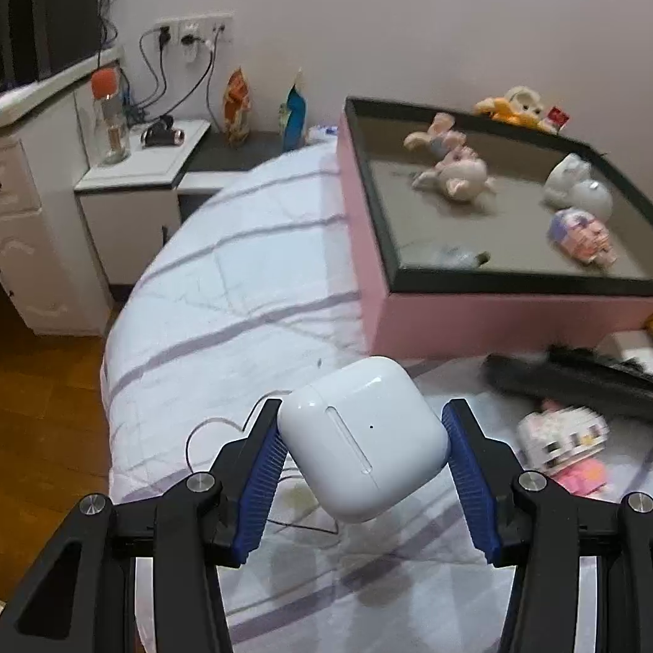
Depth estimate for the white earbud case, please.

9.6 centimetres

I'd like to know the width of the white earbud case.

3.9 centimetres

